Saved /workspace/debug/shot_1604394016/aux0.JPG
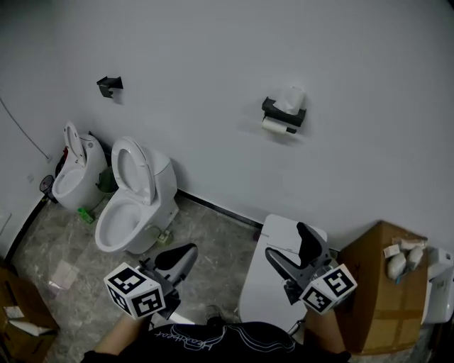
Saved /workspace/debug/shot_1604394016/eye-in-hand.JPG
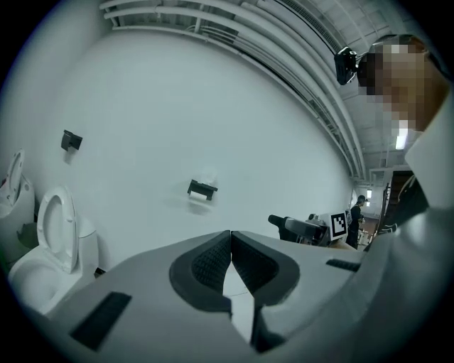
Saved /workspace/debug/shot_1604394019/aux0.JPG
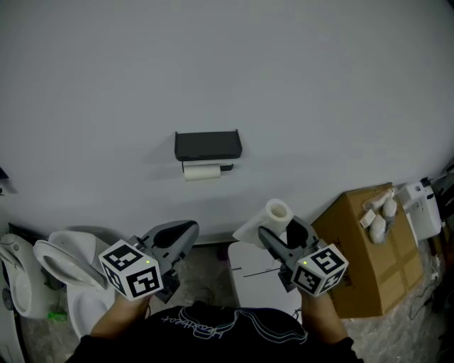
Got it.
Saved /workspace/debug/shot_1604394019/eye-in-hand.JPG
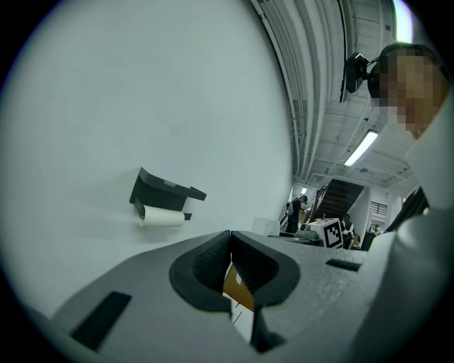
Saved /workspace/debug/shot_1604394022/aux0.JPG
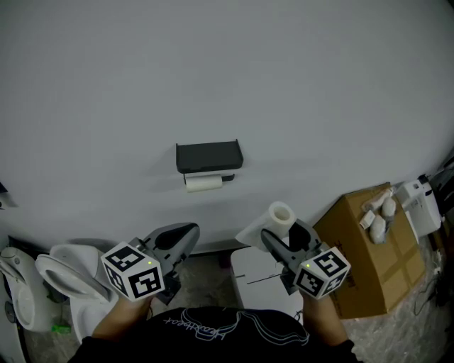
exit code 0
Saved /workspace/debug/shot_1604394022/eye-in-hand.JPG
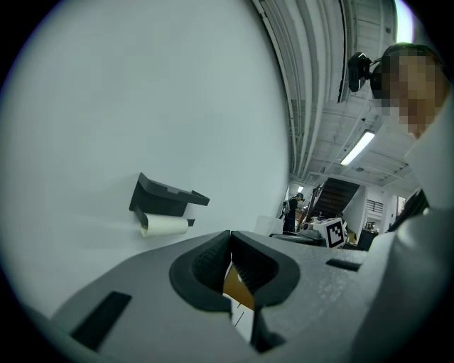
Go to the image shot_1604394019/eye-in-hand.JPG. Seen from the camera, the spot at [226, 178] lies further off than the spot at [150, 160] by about 269 millimeters.
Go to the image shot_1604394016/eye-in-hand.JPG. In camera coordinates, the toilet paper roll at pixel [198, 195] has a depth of 628 millimeters.
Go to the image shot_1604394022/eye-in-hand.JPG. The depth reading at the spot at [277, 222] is 217 millimeters.
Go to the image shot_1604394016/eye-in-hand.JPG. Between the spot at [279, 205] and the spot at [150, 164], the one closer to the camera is the spot at [150, 164].
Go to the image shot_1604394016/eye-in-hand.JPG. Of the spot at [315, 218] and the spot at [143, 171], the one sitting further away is the spot at [143, 171].
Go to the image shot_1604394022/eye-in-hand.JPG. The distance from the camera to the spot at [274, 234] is 199 millimeters.
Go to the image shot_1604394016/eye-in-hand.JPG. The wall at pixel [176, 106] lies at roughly 642 millimeters from the camera.
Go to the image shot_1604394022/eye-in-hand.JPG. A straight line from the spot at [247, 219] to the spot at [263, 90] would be 1013 millimeters long.
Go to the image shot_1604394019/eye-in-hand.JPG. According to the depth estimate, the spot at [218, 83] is 333 millimeters from the camera.
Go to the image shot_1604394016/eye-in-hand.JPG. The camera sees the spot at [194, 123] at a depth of 695 millimeters.
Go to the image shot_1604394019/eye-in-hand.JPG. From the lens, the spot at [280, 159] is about 1389 millimeters away.
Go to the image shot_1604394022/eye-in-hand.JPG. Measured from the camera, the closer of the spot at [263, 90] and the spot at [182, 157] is the spot at [182, 157].
